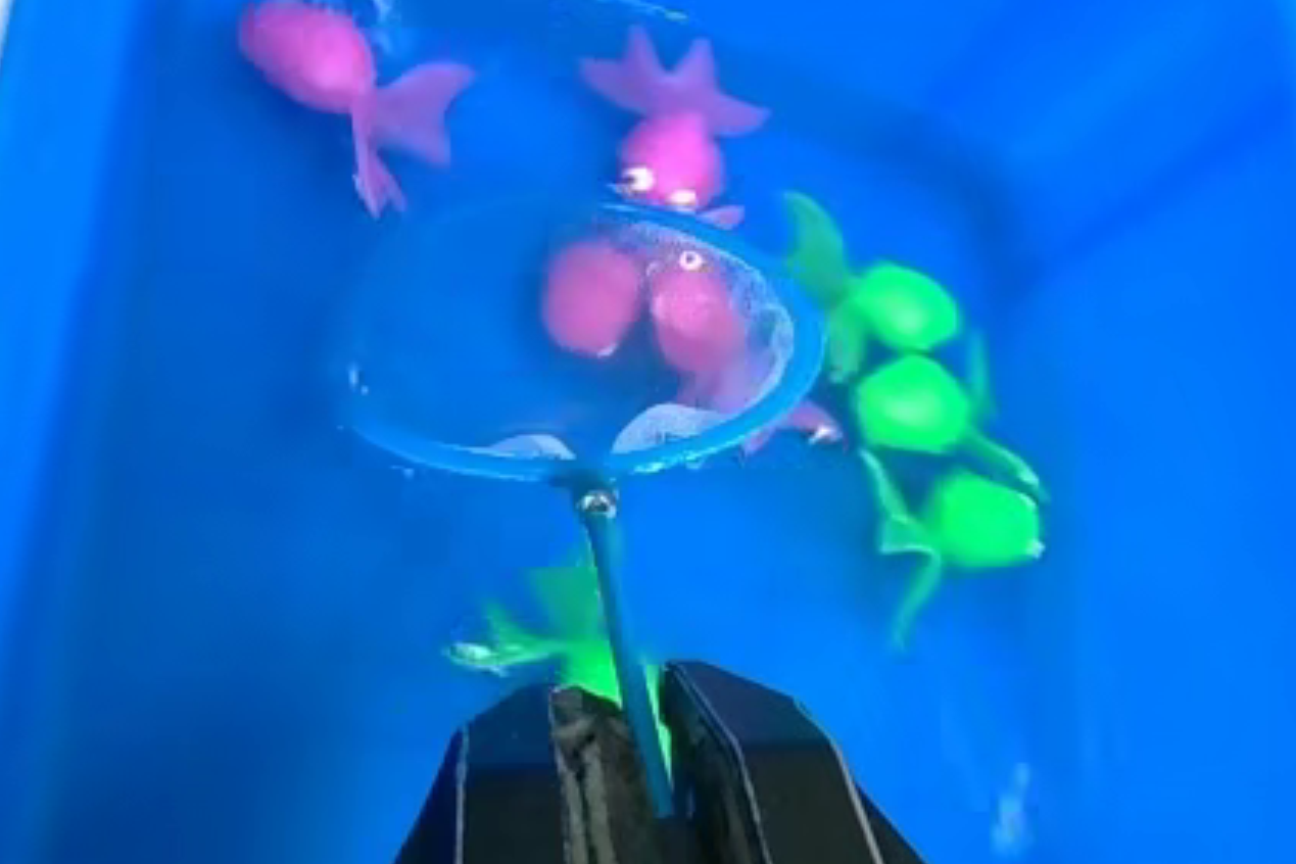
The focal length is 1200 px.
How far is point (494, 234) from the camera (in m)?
0.184
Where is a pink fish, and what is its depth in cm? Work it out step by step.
Position in the image: (307, 47)
Opposite edges: (309, 3), (437, 163)
Apparent size = sqrt((437 - 309)^2 + (163 - 3)^2) = 205 px
Real size ≈ 3.1 cm
Distance = focal length * real size / apparent size = 1200 * 3.1 / 205 = 18.1 cm
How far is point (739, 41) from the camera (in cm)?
21.8
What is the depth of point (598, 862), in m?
0.070
